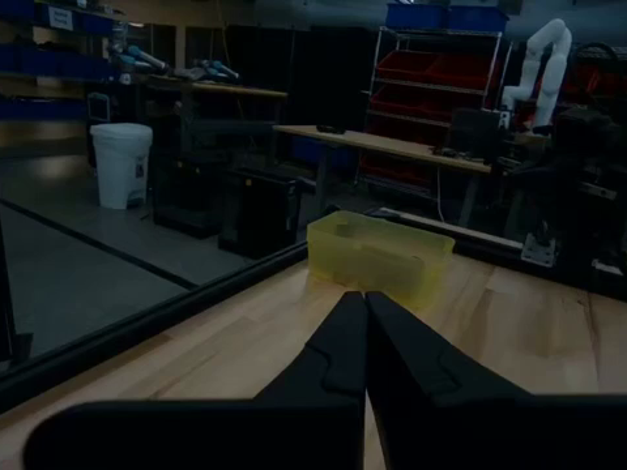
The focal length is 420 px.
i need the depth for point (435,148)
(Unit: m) 2.96m
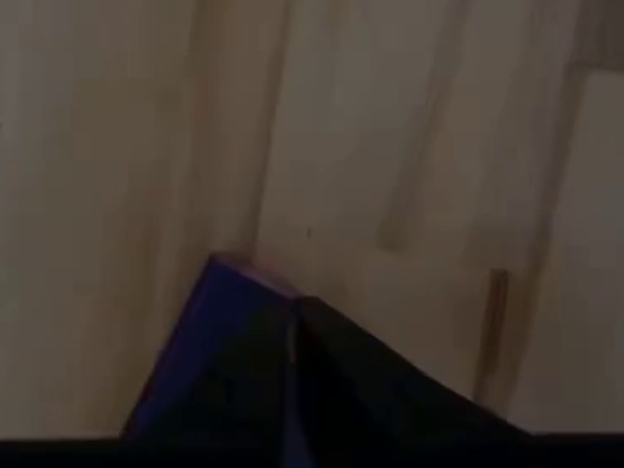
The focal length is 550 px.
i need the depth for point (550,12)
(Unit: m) 0.13m
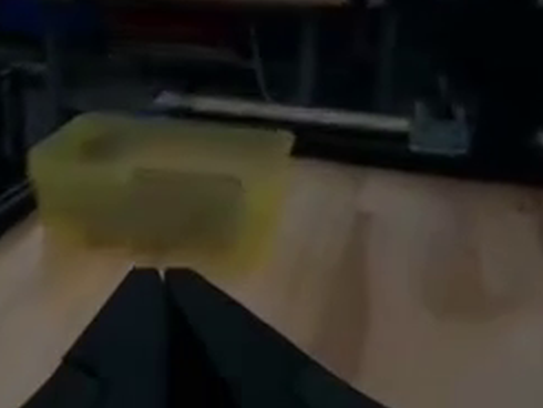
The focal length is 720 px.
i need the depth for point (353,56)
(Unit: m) 3.06m
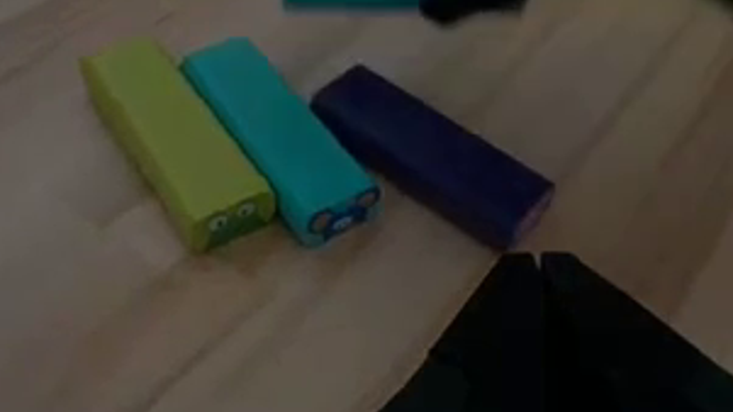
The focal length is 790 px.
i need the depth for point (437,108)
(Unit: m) 0.26m
